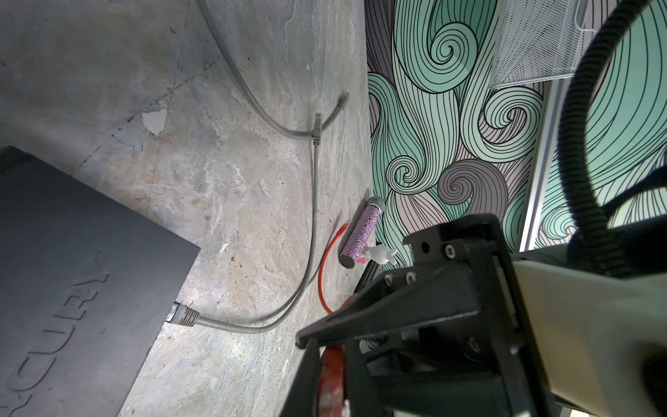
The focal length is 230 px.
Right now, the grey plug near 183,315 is 0.14 metres from the gripper tips.
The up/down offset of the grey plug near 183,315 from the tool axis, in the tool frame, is 0.05 metres down.
